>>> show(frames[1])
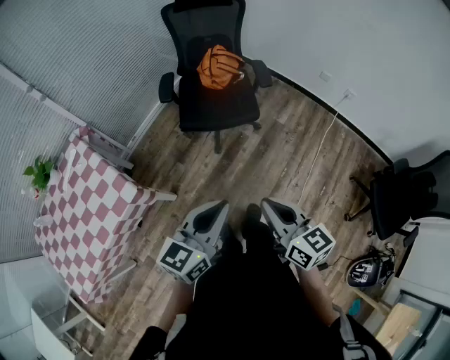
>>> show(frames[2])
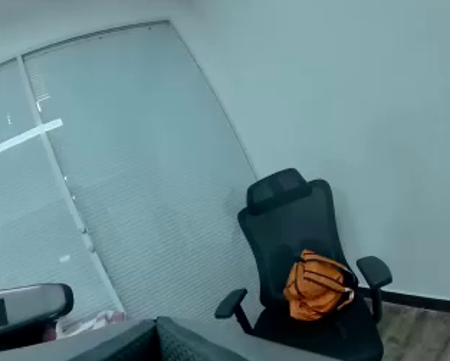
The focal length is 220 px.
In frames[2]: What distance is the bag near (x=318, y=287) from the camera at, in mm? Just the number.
817

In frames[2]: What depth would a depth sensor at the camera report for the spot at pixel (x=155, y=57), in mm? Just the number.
1359

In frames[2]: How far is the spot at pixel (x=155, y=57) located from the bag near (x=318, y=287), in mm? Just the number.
1601

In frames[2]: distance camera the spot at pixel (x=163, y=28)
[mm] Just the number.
1461

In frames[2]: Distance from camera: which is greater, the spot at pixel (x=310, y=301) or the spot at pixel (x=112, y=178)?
spot at pixel (x=112, y=178)

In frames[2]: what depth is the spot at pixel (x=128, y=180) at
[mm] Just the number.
1079

